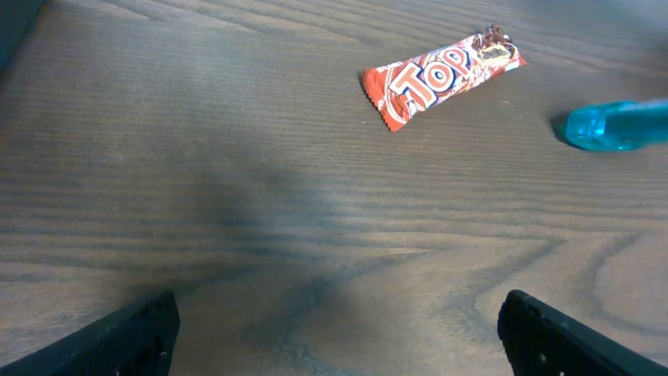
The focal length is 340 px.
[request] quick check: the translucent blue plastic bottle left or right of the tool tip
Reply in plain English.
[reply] Right, that's it.
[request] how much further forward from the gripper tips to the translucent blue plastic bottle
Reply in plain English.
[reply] 19.2 centimetres from the fingertips.
